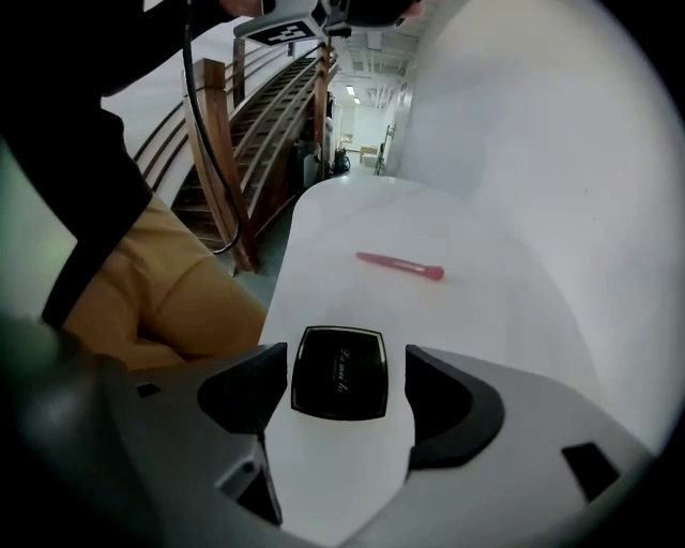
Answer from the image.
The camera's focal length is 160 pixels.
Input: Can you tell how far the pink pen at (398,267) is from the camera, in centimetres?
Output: about 21.4 centimetres
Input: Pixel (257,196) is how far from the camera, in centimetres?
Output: about 133.1 centimetres
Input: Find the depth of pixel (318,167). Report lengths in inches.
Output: about 84.9 inches
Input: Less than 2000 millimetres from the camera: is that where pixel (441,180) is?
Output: yes
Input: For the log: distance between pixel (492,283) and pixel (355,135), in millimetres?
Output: about 4892 millimetres
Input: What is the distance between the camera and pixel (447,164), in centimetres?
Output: about 77.3 centimetres
